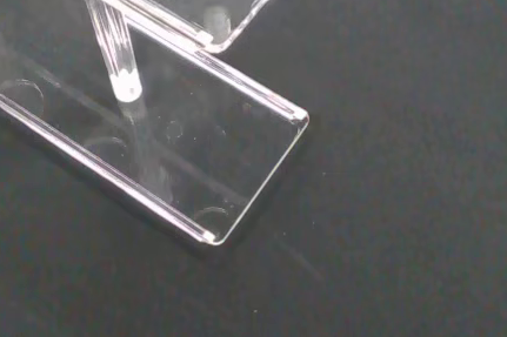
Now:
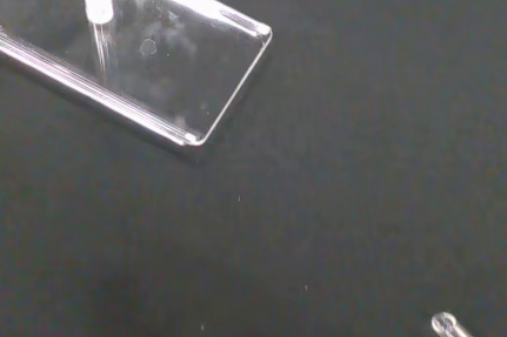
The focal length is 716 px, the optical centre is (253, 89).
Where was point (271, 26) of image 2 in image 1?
[308, 110]
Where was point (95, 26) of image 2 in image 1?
[122, 104]
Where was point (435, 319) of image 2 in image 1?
out of view
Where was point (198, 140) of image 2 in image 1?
[216, 240]
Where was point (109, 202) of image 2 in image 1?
[118, 304]
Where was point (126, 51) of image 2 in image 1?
[151, 133]
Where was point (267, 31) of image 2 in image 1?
[304, 115]
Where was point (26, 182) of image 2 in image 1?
[36, 276]
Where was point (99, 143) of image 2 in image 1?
[114, 236]
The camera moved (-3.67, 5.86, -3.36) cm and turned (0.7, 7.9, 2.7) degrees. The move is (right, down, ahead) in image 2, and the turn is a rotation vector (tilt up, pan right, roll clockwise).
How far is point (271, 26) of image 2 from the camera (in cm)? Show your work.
In image 1: (308, 110)
Lens distortion: small
Without the rotation = (308, 110) rotated by (-0.7, -7.9, -2.7) degrees = (210, 118)
Parallax in y = 118 − 26 = 92 px
Pixels from centre = 118 − 89 = 29 px
Depth = (focal length × move down − pixels from centre × move ahead) / parallax = (716 × 5.86 − 29 × (-3.36)) / 92 = (4195.76 − (-97.44)) / 92 = 4293.2 / 92 = 46.7 cm
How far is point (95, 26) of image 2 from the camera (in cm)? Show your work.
In image 1: (122, 104)
Lens distortion: small
Without the rotation = (122, 104) rotated by (-0.7, -7.9, -2.7) degrees = (18, 122)
Parallax in y = 122 − 26 = 96 px
Pixels from centre = 122 − 89 = 33 px
Depth = (focal length × move down − pixels from centre × move ahead) / parallax = (716 × 5.86 − 33 × (-3.36)) / 96 = (4195.76 − (-110.88)) / 96 = 4306.64 / 96 = 44.9 cm
